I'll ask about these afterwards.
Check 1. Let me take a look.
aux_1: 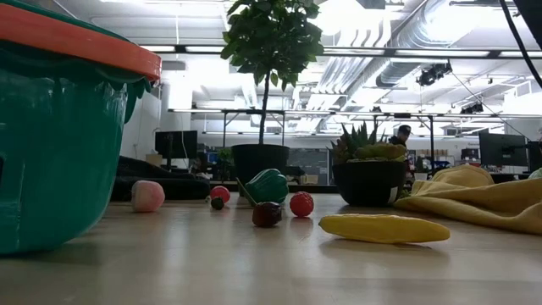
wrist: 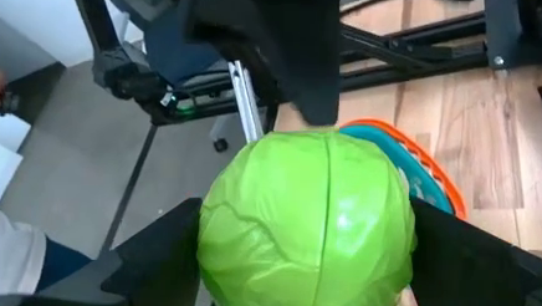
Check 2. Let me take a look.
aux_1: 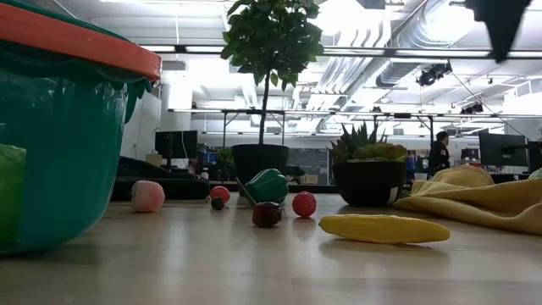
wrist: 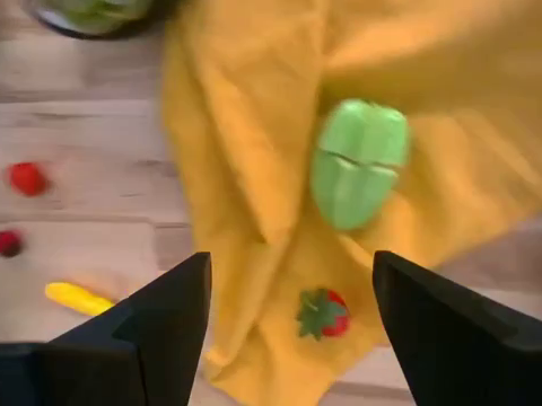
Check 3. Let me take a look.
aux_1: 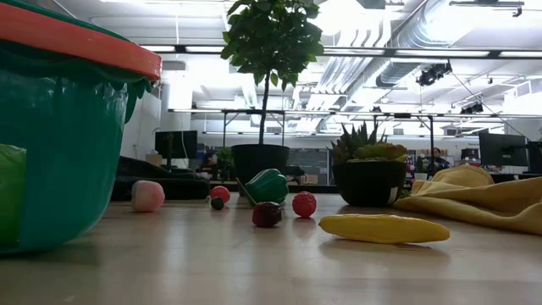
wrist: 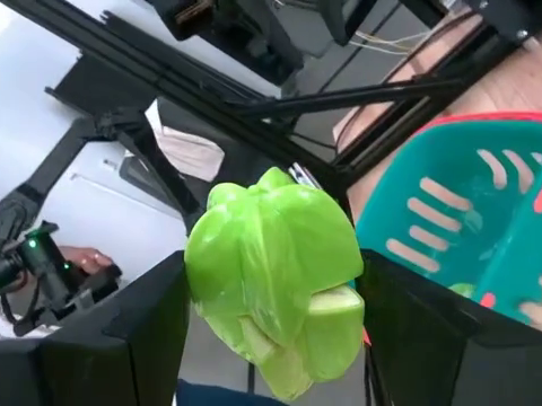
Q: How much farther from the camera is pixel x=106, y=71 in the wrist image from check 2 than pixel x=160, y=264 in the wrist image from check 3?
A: 6.4 in
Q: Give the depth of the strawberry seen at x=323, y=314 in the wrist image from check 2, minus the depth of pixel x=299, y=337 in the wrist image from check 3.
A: 6.1 in
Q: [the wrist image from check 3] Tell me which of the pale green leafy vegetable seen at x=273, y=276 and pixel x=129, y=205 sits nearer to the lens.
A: The pale green leafy vegetable seen at x=273, y=276
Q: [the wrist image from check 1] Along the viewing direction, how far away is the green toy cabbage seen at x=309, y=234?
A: 3.2 in
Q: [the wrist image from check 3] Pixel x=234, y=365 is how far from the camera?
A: 94.8 in
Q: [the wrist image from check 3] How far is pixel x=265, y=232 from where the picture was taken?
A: 3.5 in
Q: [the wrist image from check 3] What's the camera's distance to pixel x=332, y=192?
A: 25.0 in
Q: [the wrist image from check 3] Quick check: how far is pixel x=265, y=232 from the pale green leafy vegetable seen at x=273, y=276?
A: 0.4 in
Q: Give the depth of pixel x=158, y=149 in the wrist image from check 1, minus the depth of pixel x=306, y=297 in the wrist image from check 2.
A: 82.2 in
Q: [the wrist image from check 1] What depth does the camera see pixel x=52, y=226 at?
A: 101.6 in
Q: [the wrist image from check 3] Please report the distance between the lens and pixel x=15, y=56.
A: 107.7 in
